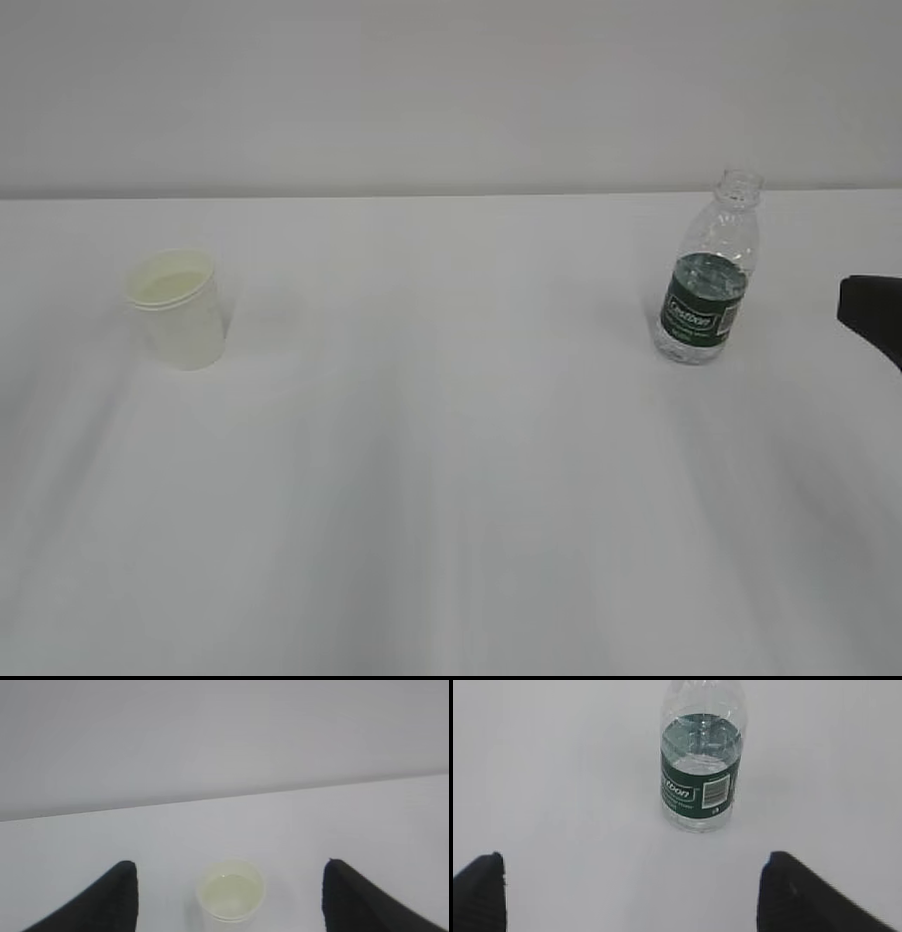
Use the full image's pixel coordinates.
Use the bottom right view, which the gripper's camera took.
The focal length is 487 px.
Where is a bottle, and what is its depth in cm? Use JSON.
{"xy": [702, 731], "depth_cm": 31.6}
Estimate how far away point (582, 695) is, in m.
0.52
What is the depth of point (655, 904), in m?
0.35
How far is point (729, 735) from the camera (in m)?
0.32
